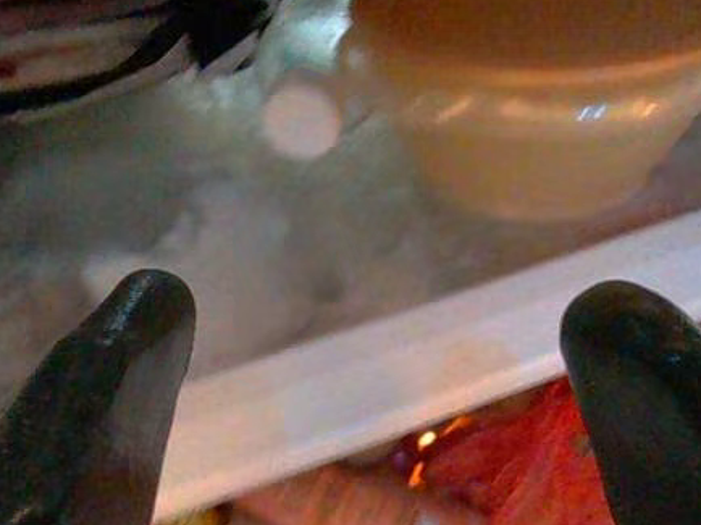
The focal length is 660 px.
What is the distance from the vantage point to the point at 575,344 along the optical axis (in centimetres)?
9.8

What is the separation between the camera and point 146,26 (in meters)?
0.310

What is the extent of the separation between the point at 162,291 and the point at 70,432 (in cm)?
3.4

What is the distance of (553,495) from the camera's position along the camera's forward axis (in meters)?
0.285

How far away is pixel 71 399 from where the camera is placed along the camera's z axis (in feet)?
0.215

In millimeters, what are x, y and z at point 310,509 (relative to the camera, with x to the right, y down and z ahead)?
(-17, 107, 282)

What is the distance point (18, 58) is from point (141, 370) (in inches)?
10.46

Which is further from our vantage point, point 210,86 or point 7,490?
point 210,86

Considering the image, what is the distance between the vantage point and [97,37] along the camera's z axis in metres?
0.302

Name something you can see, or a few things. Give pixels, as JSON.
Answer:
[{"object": "orange lidded bowl", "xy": [546, 68]}]

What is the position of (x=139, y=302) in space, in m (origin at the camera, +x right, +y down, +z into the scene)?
(-0.028, 0.005, 0.088)

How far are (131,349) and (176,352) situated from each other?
0.019 meters

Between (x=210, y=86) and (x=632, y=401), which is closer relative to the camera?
(x=632, y=401)

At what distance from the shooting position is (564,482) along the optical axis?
28.2 centimetres

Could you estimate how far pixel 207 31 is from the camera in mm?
314

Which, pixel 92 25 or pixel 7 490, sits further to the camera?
pixel 92 25

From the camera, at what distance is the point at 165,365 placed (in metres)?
0.089
